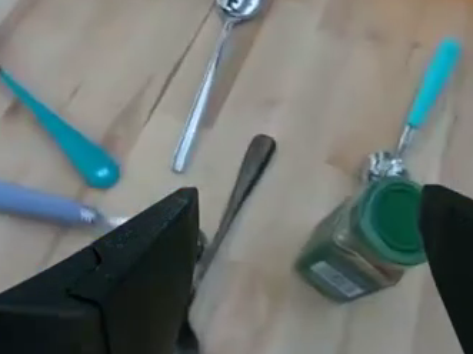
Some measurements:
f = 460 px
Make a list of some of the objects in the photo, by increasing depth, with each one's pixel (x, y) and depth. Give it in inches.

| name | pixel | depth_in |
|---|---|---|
| green lid spice jar | [370, 240] | 8.4 |
| teal handle utensil | [443, 63] | 16.1 |
| blue handle spoon | [443, 63] | 16.1 |

